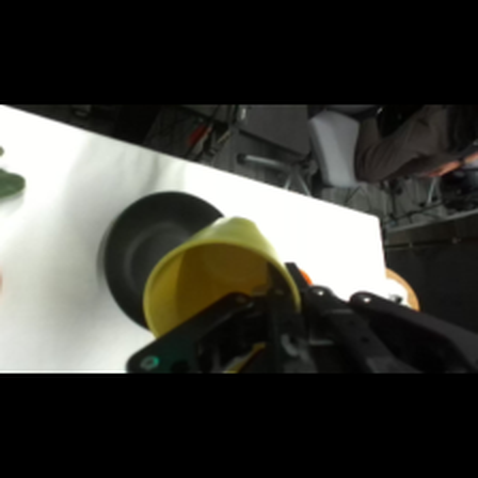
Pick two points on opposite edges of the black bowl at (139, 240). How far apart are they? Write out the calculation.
Actual size: about 14.4 cm
Opposite edges: (113, 296), (184, 194)
Size in pixels = sqrt((184 - 113)^2 + (296 - 194)^2) = 124 px
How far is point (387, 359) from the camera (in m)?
0.073
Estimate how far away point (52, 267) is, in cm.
29.2
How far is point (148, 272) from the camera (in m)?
0.339
